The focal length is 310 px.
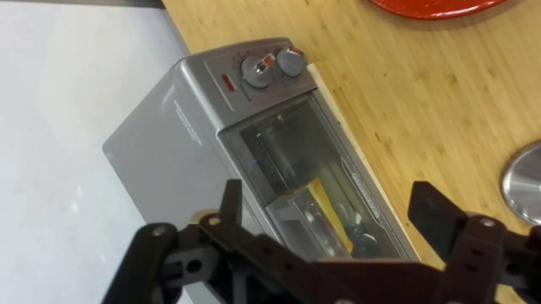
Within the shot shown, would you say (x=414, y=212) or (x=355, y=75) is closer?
(x=414, y=212)

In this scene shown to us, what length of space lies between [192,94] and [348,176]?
0.237 m

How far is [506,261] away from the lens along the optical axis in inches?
4.42

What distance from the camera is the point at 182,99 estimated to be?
0.307 m

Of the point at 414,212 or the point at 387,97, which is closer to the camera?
the point at 414,212

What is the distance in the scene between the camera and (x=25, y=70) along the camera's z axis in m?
0.440

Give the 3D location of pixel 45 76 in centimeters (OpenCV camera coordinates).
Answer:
(-33.1, -11.3, 45.6)

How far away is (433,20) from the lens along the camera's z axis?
36.6 cm

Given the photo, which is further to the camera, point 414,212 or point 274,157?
point 274,157

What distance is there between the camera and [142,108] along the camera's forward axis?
34.6 centimetres

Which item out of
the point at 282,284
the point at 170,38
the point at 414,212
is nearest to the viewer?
the point at 282,284

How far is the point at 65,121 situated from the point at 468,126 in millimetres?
558

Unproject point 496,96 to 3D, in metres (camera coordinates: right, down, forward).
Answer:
(0.274, -0.070, 0.376)

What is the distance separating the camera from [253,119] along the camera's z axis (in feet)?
1.060

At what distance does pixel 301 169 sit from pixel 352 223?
0.109 meters

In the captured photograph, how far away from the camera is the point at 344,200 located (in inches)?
17.81

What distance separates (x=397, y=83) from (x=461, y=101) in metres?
0.082

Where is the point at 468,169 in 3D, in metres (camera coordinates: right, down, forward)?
(0.267, 0.021, 0.418)

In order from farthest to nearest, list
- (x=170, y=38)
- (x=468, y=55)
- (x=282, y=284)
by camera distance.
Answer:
1. (x=170, y=38)
2. (x=468, y=55)
3. (x=282, y=284)

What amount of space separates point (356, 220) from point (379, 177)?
0.086 meters

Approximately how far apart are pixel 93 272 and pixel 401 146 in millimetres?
462

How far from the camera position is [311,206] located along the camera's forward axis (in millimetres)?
263

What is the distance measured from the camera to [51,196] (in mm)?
412
